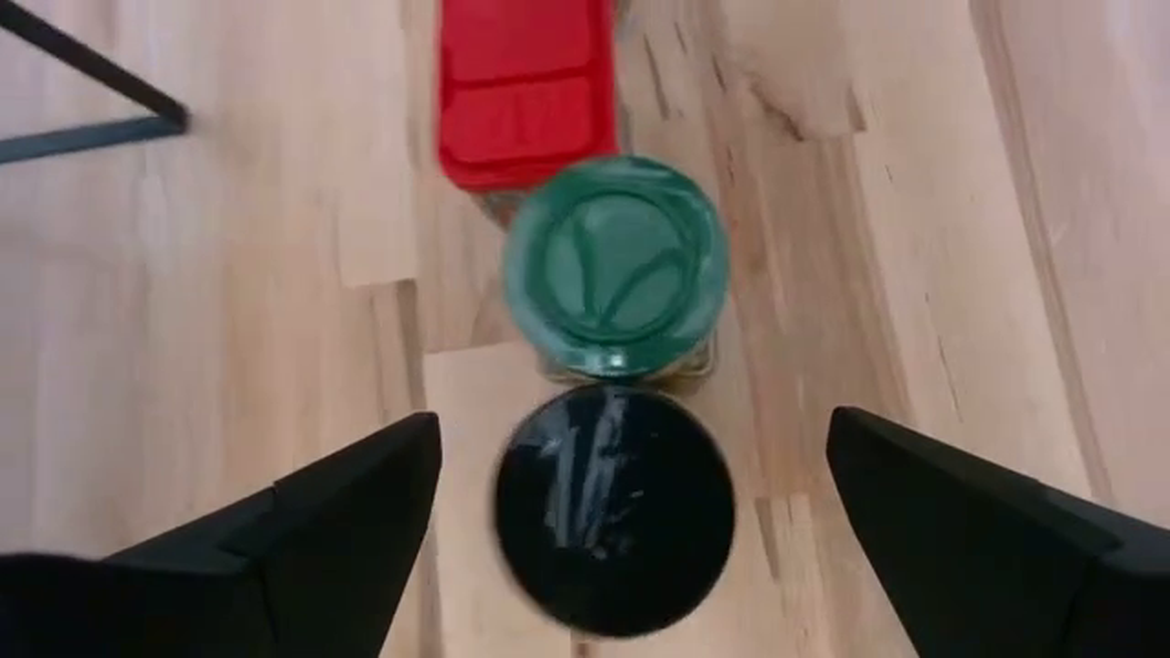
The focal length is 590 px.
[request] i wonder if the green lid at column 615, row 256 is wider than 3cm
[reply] yes
